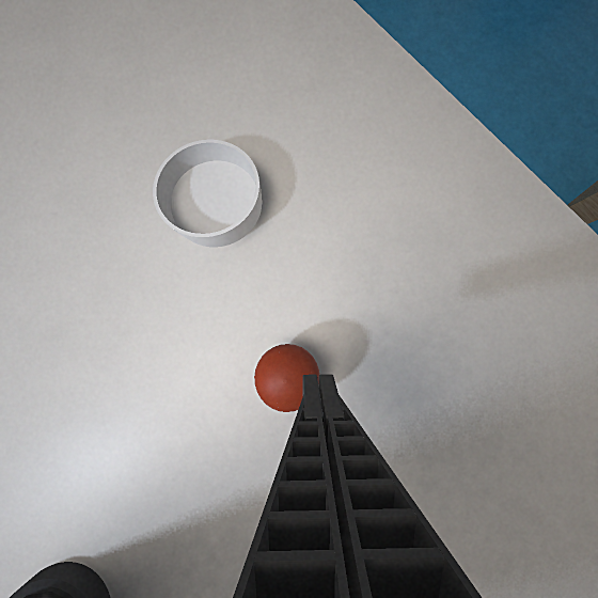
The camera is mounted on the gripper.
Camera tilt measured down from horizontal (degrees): 80
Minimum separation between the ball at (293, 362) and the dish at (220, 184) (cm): 11.7
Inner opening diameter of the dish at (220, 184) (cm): 9.8
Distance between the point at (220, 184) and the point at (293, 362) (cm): 20.7
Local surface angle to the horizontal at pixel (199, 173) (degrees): 0
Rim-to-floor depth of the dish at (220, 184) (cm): 2.4
